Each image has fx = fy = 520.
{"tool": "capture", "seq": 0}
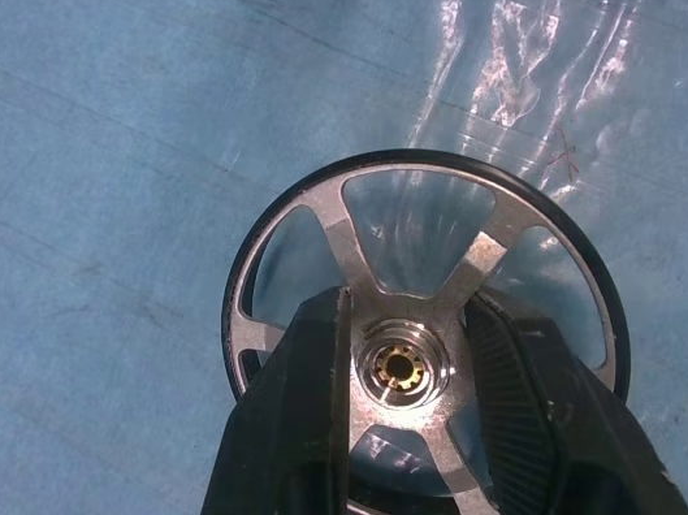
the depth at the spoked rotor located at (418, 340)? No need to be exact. 11 centimetres
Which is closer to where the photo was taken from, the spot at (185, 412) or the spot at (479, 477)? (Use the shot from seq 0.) The spot at (479, 477)
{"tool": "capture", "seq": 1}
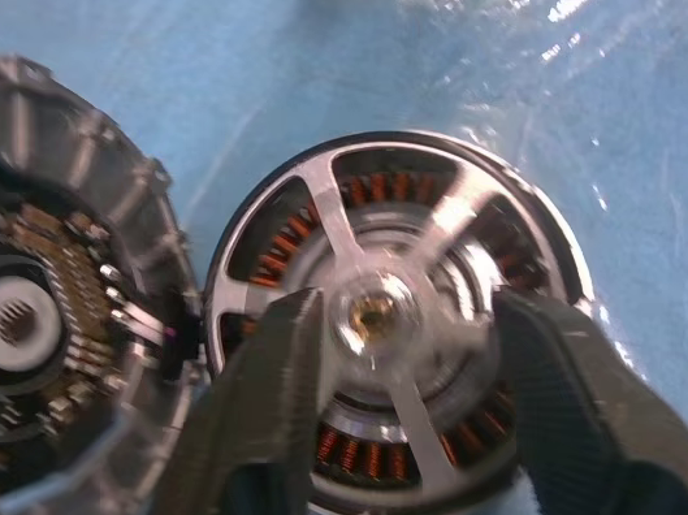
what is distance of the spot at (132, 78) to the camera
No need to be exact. 22 centimetres
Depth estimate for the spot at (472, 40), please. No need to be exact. 22 centimetres
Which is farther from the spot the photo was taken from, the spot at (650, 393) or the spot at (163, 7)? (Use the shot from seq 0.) The spot at (163, 7)
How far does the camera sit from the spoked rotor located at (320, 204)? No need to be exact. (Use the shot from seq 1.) 13 centimetres
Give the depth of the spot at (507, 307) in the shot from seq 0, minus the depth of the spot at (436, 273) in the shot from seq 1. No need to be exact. -3 centimetres
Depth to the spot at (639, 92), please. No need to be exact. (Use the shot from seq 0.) 12 centimetres
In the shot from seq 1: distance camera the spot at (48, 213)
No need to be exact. 11 centimetres
